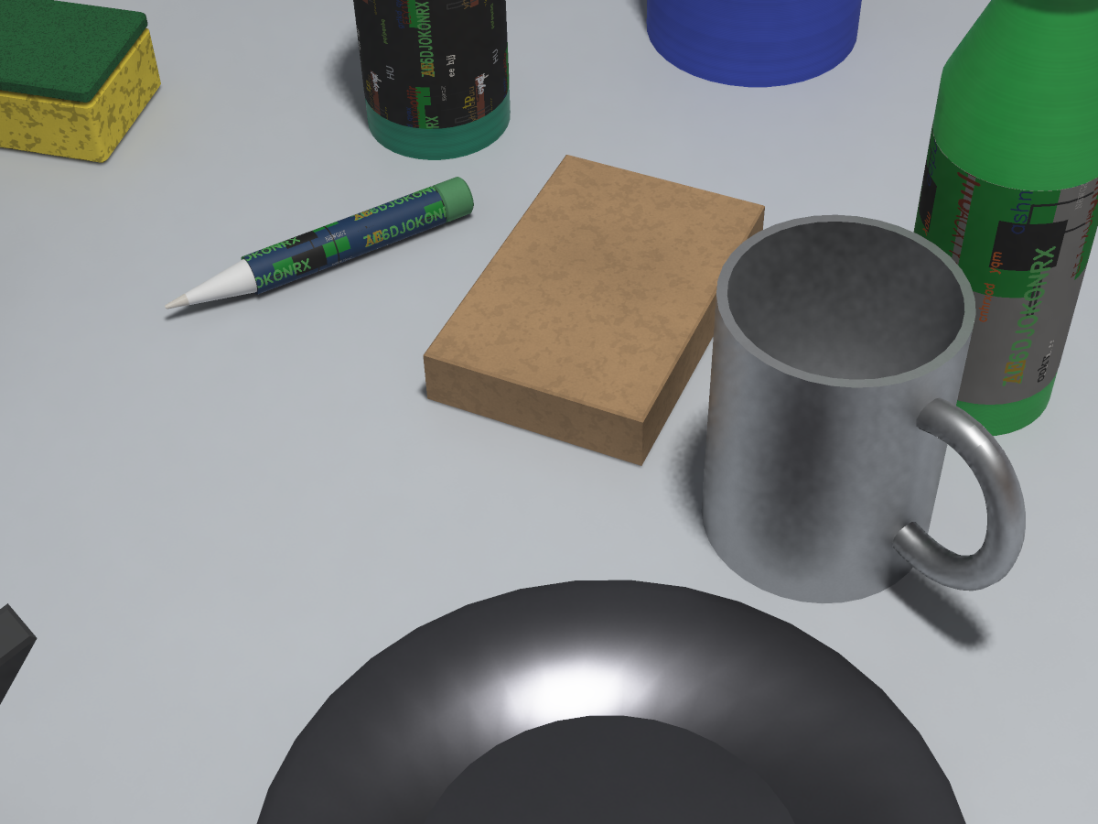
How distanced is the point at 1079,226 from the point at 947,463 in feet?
0.298

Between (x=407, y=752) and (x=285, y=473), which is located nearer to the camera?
(x=407, y=752)

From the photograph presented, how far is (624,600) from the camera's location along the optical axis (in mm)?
492

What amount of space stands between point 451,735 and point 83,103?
0.309 metres

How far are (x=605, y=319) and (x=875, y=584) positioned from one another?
0.419 feet

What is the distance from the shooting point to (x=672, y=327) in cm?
56.0

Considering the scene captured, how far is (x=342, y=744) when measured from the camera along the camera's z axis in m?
0.460

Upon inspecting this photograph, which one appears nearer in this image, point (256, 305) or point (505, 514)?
point (505, 514)

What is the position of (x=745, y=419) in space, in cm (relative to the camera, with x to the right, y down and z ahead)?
(5.4, 0.2, 46.8)

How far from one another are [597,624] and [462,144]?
242 millimetres

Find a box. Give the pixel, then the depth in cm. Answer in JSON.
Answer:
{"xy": [592, 309], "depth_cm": 56.7}

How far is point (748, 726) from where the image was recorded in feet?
1.535

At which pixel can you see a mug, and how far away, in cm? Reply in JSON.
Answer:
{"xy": [845, 448], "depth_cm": 45.7}

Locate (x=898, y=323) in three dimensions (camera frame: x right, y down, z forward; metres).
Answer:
(0.104, -0.026, 0.504)

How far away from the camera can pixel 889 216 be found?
0.631 m

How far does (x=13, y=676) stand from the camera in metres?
0.320

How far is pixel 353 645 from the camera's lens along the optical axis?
1.638 feet

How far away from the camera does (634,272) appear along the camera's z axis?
579mm

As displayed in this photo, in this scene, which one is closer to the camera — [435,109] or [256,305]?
[256,305]
